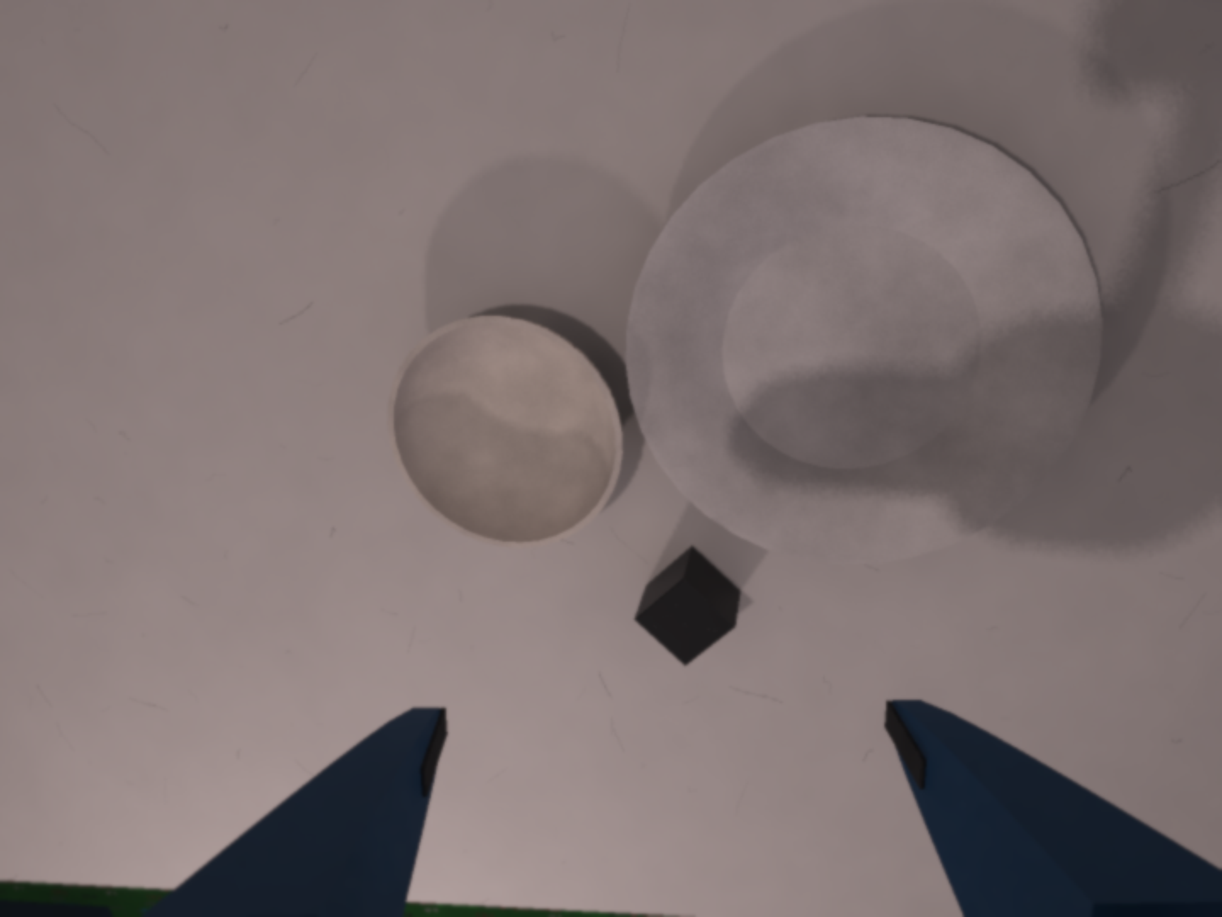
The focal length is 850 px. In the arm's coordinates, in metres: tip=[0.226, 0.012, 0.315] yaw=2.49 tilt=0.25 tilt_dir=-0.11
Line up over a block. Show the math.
Block: at (689, 607)
Spot straight below the gripper: (743, 390)
Gap right in the image ≈ -0.018 m
Gap up in the image ≈ -0.095 m
Image right, in the arm's axes = (cos(yaw), sin(yaw)) = (cos(2.49), sin(2.49)) = (-0.795, 0.606)
Image up, in the arm's axes = (-sin(yaw), cos(yaw)) = (-0.606, -0.795)
Move = gap right * image right + gap up * image up = -0.018 * (-0.795, 0.606) + (-0.095) * (-0.606, -0.795) = (0.072, 0.065) m
Goal = tip + move = (0.226, 0.012) + (0.072, 0.065) = (0.298, 0.077) m
Length of the move = sqrt(0.072^2 + 0.065^2) = 0.097 m
Lined up before the move (within 0.02 m)? 0.097 >= 0.02, so no
